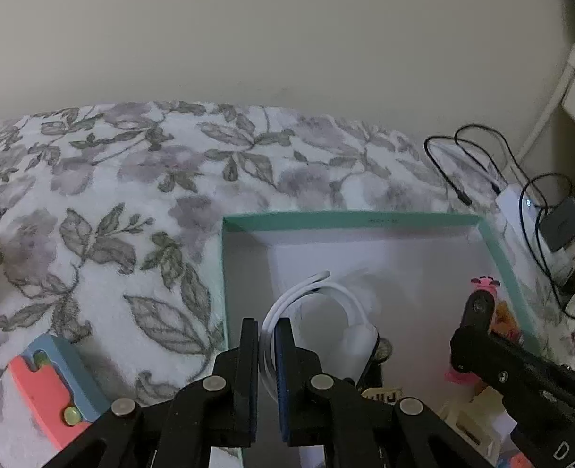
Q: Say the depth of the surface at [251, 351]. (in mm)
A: Approx. 92 millimeters.
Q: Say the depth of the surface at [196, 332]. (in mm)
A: Approx. 150 millimeters.
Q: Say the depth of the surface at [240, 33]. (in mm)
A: Approx. 266 millimeters.
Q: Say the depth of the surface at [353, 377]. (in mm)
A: Approx. 98 millimeters.
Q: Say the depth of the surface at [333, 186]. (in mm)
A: Approx. 233 millimeters.
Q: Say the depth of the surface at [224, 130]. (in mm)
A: Approx. 267 millimeters.
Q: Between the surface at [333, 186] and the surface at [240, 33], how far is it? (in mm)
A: Approx. 207 millimeters.
